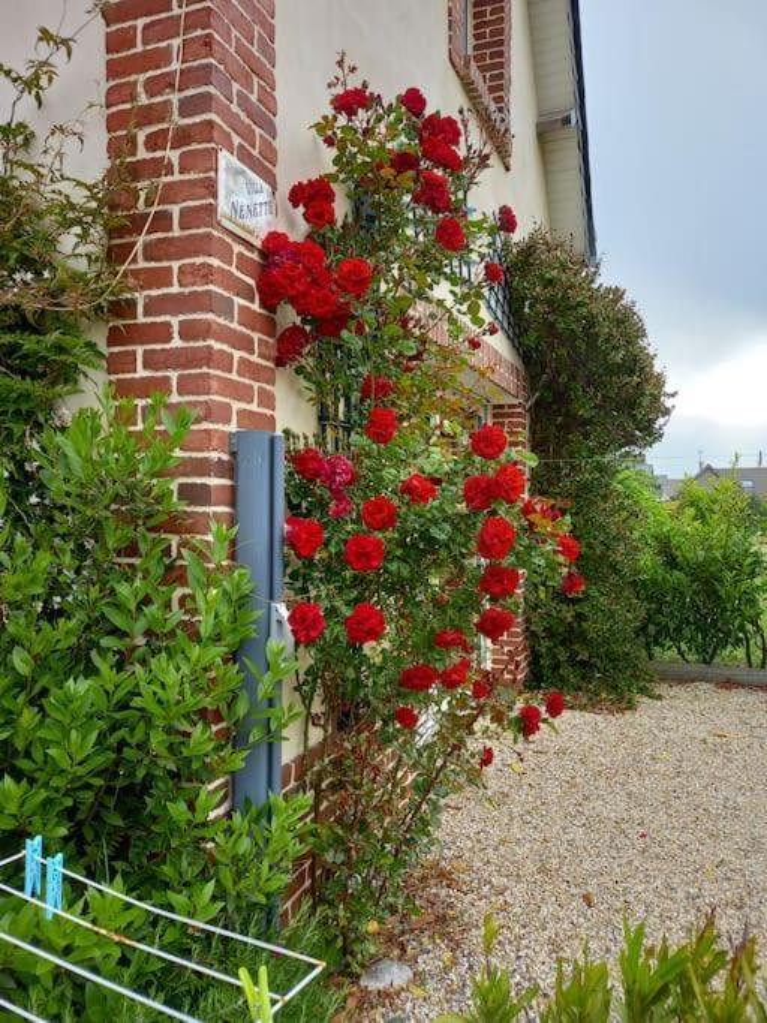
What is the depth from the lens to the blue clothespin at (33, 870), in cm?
151.8
